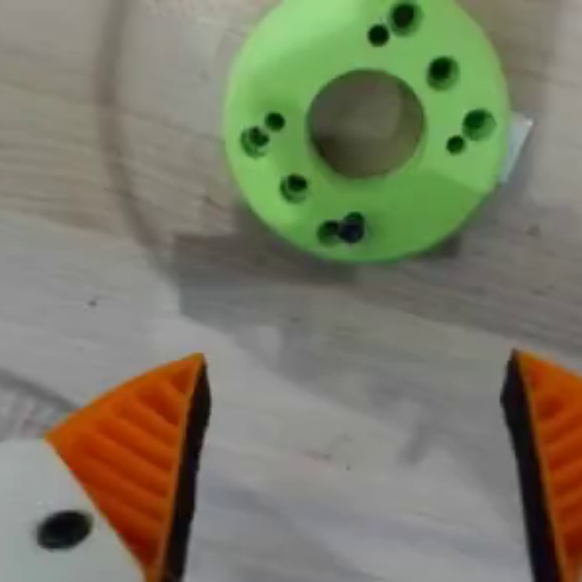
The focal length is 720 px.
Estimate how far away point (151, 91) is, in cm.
23.8
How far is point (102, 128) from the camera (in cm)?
24.3
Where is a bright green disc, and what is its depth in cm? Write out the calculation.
Location: (320, 40)
Edges: (224, 131), (506, 131)
Apparent size = 506 - 224 = 282 px
Physical size ≈ 8.8 cm
Distance from the camera = focal length × physical size / apparent size = 720 × 8.8 / 282 = 22.5 cm
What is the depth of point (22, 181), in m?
0.25
